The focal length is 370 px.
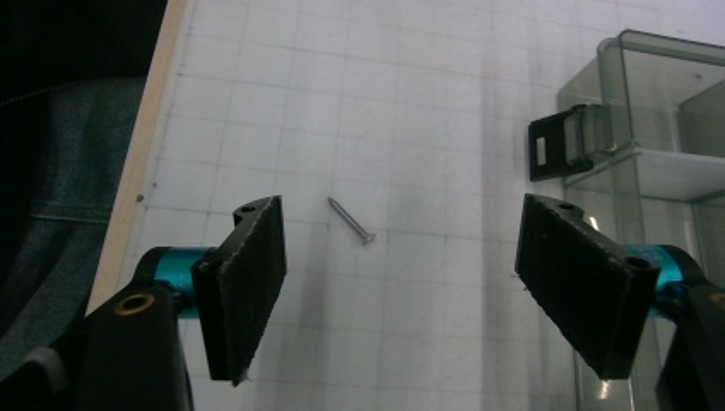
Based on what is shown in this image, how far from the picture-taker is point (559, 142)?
15.1cm

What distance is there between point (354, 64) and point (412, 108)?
34 millimetres

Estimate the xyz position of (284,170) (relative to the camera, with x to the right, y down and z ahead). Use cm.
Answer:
(-3.2, -1.4, 15.4)

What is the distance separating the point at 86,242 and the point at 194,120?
17.9cm

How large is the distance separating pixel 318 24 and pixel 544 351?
17.3 centimetres

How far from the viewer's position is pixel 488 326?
147 mm

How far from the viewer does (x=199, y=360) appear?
0.12 meters

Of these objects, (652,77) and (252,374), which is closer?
(252,374)

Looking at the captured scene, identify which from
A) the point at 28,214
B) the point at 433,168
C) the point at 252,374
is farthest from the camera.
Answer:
the point at 28,214

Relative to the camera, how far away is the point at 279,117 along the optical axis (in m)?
0.16

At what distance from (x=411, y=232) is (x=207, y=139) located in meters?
0.09

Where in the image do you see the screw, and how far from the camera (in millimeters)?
(353, 221), 150 millimeters

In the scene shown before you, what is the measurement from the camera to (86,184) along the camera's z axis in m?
0.27

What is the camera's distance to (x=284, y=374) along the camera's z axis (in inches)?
5.27

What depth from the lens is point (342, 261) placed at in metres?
0.15

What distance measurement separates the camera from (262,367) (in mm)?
134

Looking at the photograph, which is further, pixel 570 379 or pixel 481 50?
pixel 481 50

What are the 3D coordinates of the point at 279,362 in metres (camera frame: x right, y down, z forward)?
(-0.030, 0.057, 0.135)
